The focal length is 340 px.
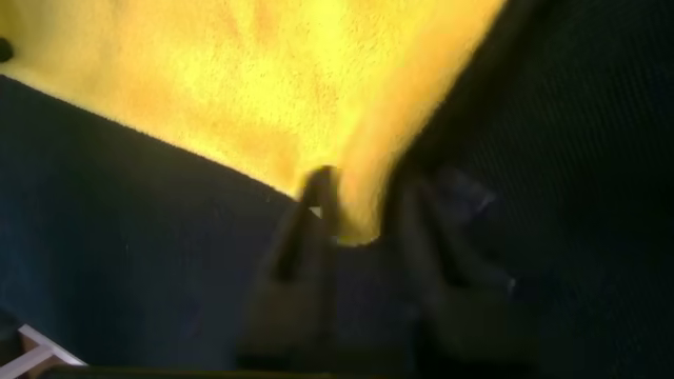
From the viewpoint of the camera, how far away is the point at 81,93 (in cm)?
18.1

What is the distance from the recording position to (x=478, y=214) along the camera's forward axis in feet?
0.405

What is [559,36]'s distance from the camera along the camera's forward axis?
0.335 ft

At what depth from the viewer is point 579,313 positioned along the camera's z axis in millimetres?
119

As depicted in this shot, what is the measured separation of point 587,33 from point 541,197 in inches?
2.01

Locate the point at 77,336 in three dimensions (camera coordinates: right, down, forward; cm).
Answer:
(-20.0, 11.2, 26.4)

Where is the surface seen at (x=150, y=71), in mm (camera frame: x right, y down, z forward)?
(-87, -57, 160)

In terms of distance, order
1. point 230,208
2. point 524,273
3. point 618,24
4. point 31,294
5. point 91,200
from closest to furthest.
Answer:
point 618,24 → point 524,273 → point 230,208 → point 91,200 → point 31,294

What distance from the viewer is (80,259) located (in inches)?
9.26

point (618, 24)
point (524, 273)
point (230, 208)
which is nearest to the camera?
point (618, 24)

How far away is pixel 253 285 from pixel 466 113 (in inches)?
5.14

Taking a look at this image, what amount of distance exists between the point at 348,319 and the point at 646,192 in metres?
0.121

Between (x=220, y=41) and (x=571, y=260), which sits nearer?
(x=571, y=260)

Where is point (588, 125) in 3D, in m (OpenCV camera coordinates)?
(0.079, -0.021, 0.105)

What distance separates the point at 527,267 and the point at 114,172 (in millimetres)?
217

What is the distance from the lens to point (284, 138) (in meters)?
0.142

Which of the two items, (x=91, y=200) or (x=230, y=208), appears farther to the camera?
(x=91, y=200)

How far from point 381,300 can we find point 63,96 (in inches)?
7.94

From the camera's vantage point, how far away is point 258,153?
0.489 ft

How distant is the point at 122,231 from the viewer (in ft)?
0.689

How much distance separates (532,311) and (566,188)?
0.047 meters

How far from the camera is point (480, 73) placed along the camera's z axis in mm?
113

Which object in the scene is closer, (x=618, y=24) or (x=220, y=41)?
(x=618, y=24)
